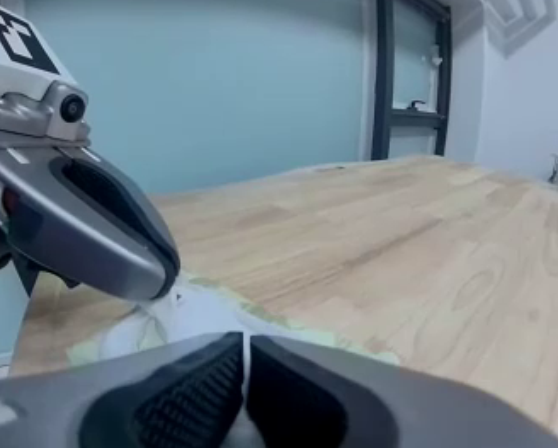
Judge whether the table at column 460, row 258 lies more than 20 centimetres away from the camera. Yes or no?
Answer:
Yes
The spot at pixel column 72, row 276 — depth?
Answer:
9.3 centimetres
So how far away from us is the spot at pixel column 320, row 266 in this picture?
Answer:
29.7 centimetres
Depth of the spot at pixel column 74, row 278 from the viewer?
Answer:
9.3 centimetres
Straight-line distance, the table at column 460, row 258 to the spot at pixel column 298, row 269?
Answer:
21.9 centimetres
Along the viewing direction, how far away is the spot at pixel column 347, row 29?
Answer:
111.3 centimetres
